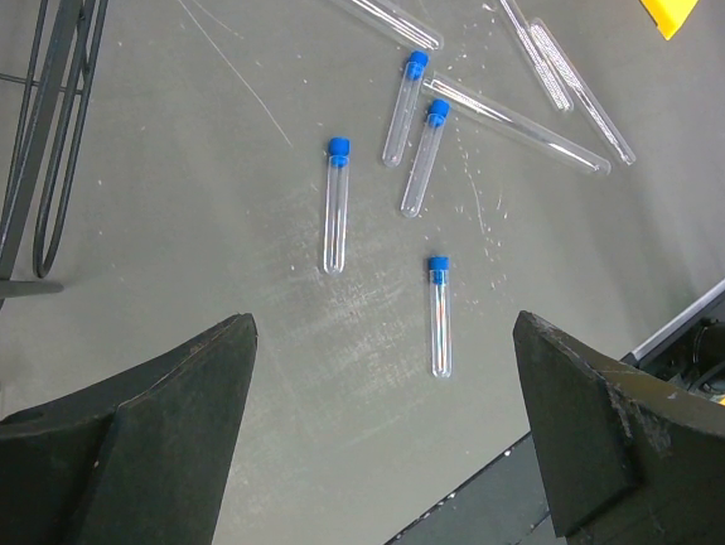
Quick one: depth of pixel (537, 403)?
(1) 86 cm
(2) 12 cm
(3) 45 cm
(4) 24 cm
(2)
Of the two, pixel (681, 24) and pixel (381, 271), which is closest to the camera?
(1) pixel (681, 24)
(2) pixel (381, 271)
(2)
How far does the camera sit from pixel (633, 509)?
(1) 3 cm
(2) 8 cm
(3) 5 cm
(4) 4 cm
(2)
